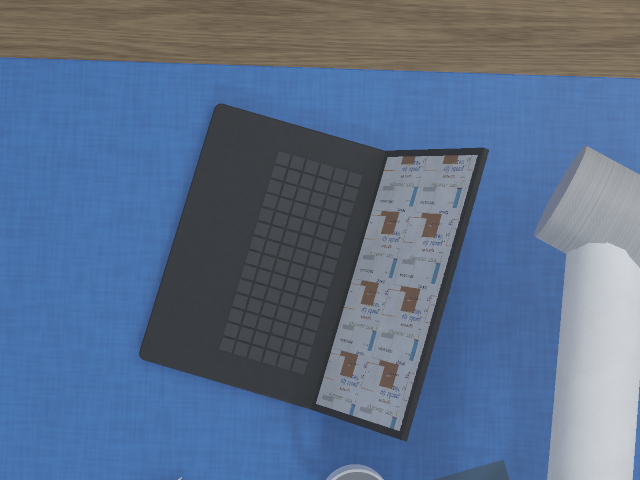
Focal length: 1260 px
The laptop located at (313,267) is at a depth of 1.60 meters.
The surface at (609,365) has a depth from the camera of 1.23 meters.
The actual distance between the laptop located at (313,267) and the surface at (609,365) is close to 0.48 meters.
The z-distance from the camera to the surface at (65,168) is 1.62 meters.
